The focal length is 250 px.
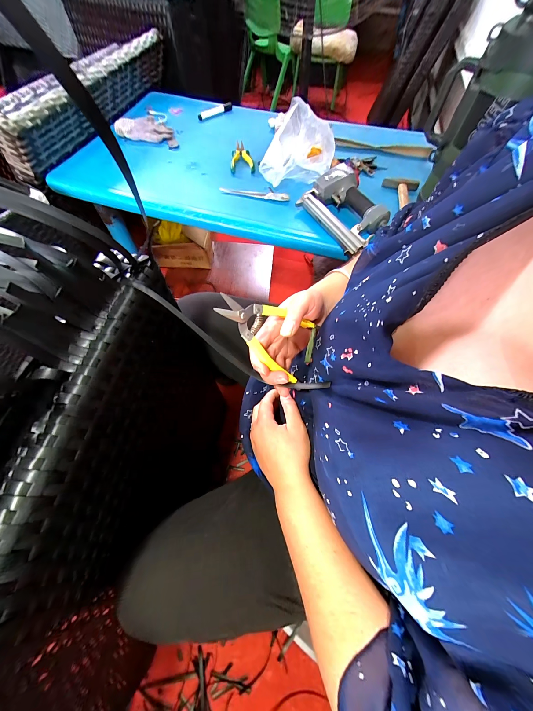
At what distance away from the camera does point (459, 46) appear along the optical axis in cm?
110.4

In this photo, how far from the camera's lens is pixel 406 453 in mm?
167

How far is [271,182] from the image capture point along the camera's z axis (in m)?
0.656

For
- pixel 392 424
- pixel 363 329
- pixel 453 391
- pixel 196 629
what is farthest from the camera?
pixel 196 629

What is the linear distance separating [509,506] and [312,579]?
19.7 centimetres

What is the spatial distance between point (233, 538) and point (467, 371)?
33.6cm

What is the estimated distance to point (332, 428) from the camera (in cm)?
23.0

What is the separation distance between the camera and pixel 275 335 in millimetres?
305

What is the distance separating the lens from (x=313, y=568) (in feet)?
0.784

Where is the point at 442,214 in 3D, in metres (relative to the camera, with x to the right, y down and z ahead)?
(0.161, -0.129, 0.226)

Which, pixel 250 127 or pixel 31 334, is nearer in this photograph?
pixel 31 334

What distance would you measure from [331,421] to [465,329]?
13.4 cm

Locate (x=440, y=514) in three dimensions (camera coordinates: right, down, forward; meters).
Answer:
(0.097, 0.089, 0.138)

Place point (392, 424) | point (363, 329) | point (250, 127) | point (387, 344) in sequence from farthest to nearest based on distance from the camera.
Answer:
point (250, 127) → point (363, 329) → point (387, 344) → point (392, 424)

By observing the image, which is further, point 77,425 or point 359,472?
point 77,425

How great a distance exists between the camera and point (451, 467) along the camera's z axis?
0.144m

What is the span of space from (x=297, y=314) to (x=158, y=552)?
354 millimetres

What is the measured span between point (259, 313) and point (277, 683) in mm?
941

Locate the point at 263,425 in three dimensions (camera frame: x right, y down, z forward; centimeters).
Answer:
(-0.4, 9.0, 32.0)

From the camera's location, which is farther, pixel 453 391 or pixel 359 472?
pixel 359 472

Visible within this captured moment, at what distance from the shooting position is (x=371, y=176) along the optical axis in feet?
2.330

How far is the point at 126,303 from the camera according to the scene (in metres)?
0.257

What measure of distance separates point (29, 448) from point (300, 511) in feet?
0.837
